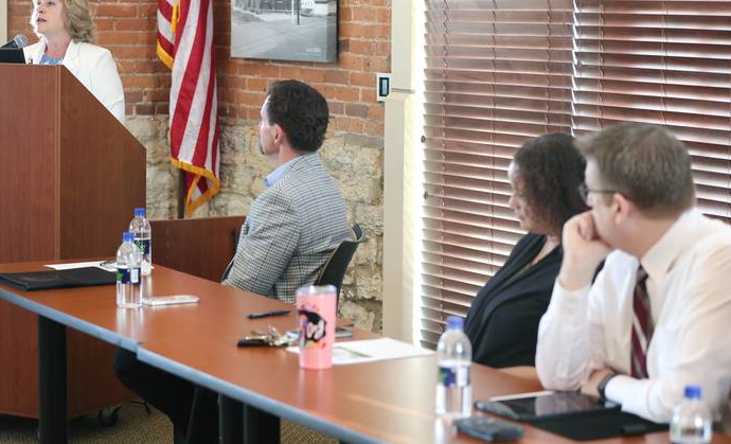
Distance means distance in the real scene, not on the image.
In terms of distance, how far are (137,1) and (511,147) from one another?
2446mm

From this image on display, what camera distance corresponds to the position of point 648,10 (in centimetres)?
437

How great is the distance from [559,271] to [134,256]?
1.34m

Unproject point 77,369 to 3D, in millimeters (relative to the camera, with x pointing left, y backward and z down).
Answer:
(1084, -4775, 555)

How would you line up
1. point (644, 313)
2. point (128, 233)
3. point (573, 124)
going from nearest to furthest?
point (644, 313) → point (128, 233) → point (573, 124)

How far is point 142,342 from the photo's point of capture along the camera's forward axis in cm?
309

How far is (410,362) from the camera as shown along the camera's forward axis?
296cm

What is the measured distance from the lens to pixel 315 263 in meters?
4.15

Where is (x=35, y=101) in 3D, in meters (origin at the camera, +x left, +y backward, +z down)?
(1.20, -4.62, -0.44)

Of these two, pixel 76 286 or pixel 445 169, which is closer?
pixel 76 286

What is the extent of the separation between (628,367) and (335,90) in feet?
10.7

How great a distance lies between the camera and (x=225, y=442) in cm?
321

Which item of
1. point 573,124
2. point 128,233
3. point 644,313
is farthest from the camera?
point 573,124

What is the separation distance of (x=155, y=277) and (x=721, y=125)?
1924 millimetres

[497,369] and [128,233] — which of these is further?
[128,233]

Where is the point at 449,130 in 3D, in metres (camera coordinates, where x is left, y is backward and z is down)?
(-0.35, -5.30, -0.38)

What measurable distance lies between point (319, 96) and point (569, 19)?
1063mm

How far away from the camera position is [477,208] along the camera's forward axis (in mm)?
5216

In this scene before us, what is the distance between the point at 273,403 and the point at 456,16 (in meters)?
2.98

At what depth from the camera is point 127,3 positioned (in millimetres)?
6499

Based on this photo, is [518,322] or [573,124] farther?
[573,124]

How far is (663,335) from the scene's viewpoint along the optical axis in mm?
2580

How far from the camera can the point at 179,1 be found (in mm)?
6354
